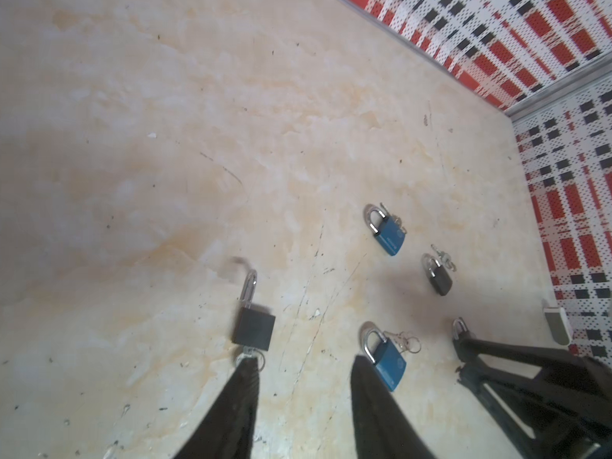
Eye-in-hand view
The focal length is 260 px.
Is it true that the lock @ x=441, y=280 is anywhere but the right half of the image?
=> No
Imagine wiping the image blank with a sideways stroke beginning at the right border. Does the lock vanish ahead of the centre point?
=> Yes
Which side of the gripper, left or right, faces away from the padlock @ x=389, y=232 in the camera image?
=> Left
